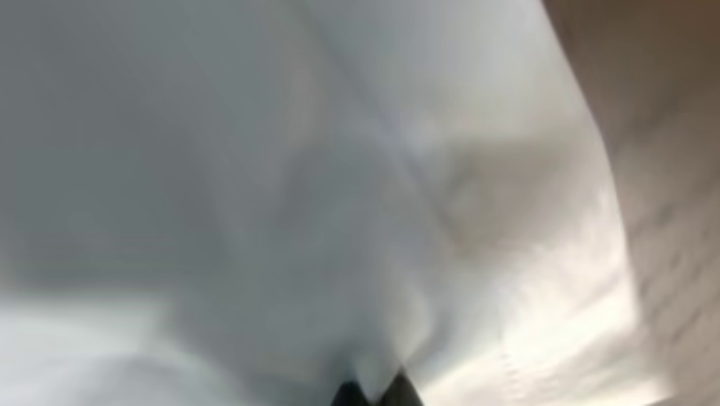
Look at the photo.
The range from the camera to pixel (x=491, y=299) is 0.099 m.
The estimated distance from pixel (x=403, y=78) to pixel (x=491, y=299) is 0.040 m.
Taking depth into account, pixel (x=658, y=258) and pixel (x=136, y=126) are 0.082 m apart.
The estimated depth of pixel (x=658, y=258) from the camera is 0.097 m.
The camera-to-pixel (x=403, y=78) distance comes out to 0.082 m.
